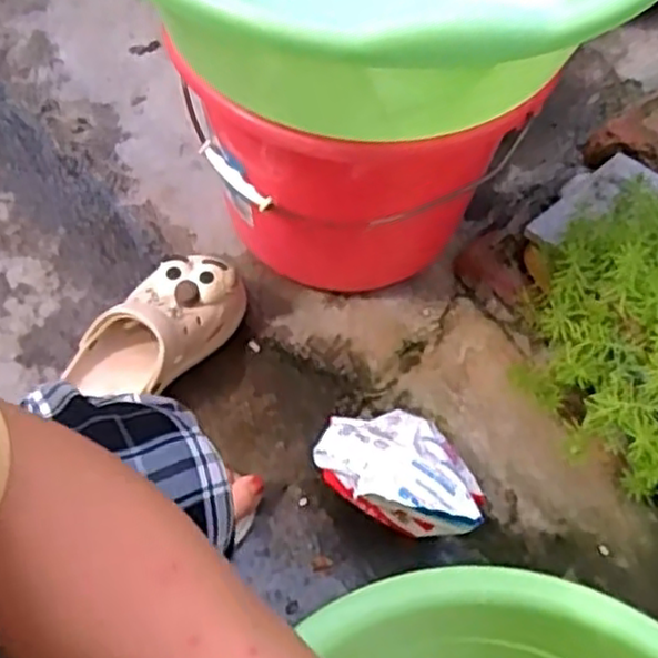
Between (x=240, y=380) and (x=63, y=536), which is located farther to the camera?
(x=240, y=380)

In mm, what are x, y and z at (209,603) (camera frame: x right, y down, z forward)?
(-40, 88, 279)

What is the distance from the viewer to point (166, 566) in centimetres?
27.8

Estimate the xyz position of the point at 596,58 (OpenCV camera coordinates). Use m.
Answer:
(0.375, -0.382, 1.119)

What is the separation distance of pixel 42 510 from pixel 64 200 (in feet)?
2.603

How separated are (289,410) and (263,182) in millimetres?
254

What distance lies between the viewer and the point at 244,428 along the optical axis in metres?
0.866

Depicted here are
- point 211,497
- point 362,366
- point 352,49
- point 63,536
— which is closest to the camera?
point 63,536

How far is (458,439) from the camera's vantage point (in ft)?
2.886

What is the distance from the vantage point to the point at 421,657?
2.192 feet

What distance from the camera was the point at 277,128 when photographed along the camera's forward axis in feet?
2.133

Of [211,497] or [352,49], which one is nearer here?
[211,497]

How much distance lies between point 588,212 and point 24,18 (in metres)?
0.910

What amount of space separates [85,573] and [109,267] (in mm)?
720

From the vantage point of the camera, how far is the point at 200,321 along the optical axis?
848mm

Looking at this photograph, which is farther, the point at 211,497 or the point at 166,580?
the point at 211,497

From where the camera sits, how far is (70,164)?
1.028 meters

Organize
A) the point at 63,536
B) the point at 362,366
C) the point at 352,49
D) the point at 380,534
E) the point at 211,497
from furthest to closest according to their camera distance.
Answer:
the point at 362,366 > the point at 380,534 > the point at 352,49 > the point at 211,497 > the point at 63,536

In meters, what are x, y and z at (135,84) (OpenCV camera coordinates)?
(-0.274, -0.346, 1.097)

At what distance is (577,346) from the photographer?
76.4 centimetres

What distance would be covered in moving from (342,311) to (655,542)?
0.389 metres

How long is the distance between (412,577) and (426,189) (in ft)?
1.035

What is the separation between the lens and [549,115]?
1.104m
